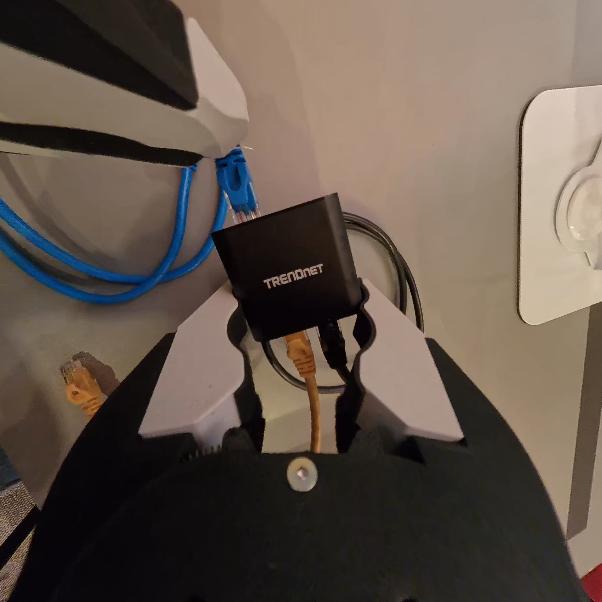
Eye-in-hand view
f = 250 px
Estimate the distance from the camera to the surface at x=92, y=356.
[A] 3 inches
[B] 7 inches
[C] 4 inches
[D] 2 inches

[B] 7 inches

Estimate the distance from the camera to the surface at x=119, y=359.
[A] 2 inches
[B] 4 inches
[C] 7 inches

[C] 7 inches

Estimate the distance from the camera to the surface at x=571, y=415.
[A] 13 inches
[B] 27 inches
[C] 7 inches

[A] 13 inches

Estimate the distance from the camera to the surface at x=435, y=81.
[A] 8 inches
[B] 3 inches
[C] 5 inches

[A] 8 inches

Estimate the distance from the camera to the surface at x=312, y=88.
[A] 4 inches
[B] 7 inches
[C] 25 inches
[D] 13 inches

[B] 7 inches

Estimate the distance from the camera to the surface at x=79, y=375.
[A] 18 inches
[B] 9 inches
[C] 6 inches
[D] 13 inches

[C] 6 inches

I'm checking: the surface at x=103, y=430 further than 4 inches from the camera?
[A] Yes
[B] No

[B] No

